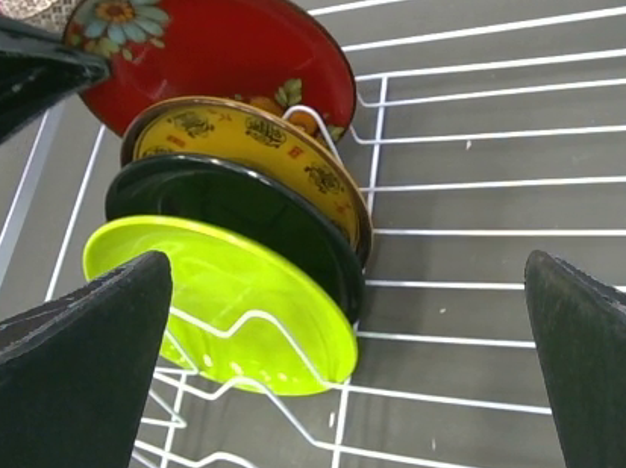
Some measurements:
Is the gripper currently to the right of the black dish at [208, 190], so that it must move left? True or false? true
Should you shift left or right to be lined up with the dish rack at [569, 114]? right
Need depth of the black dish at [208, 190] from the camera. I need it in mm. 290
